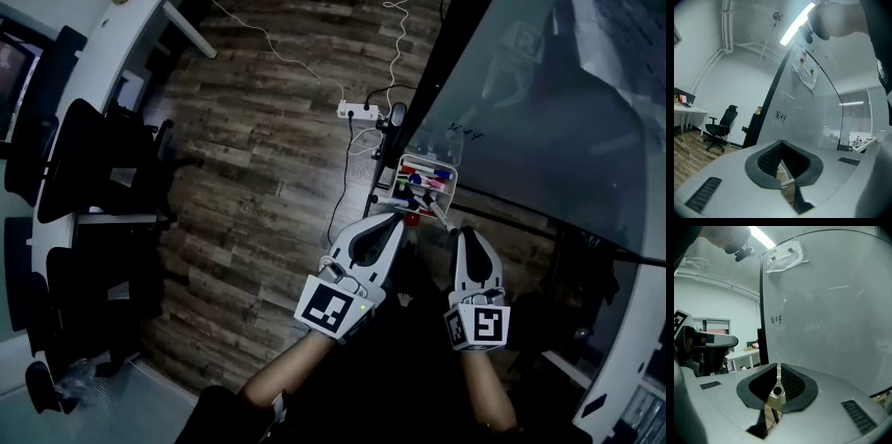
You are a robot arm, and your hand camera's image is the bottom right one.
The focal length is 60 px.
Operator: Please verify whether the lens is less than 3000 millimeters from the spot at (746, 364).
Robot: yes
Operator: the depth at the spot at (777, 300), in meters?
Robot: It's 0.223 meters away.
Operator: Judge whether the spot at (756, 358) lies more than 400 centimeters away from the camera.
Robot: no
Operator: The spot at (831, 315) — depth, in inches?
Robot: 5.9 inches, roughly.
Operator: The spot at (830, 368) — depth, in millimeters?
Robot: Estimated at 156 millimeters.
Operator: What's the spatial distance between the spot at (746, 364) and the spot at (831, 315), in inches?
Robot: About 97.5 inches.
